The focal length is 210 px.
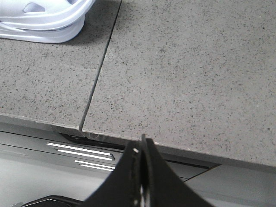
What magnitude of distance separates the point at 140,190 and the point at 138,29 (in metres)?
0.290

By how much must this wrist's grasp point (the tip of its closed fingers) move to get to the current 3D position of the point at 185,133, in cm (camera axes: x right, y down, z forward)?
(5.8, 1.3, 15.0)

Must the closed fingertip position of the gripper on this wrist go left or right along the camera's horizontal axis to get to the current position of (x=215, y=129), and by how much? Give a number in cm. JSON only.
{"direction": "right", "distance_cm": 9.6}

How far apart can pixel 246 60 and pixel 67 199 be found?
106.7cm

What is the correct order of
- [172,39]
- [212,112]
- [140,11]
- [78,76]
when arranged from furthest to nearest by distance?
1. [140,11]
2. [172,39]
3. [78,76]
4. [212,112]

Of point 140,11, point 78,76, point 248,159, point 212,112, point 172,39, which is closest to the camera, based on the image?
point 248,159

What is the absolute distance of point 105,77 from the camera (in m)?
0.305

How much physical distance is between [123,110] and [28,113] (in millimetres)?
125

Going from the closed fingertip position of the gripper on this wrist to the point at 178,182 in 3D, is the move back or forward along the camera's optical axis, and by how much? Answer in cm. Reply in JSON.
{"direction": "back", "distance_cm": 4.3}

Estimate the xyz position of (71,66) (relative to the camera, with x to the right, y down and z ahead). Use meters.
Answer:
(-0.096, -0.048, 0.315)

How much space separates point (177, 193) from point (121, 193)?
0.018 meters

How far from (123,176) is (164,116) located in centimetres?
20.3

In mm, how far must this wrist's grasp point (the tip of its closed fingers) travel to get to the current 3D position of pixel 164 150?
166

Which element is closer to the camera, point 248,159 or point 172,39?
point 248,159

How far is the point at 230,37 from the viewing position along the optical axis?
33.4 centimetres

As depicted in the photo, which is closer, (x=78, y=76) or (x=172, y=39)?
(x=78, y=76)

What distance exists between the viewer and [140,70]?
0.309 meters

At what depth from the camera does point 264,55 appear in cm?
31.8

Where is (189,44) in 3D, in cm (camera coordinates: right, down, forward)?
(8.2, -8.4, 32.9)

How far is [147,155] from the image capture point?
94mm

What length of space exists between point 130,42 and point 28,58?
15.5 cm

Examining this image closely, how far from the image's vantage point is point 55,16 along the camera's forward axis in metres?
0.277

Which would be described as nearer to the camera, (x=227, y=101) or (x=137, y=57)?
(x=227, y=101)

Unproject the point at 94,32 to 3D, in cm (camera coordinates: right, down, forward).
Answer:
(-6.8, -10.7, 34.3)

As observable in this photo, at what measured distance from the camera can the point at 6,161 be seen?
1177 millimetres

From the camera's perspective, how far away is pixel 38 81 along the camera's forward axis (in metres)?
0.304

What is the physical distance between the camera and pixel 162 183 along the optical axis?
0.239 ft
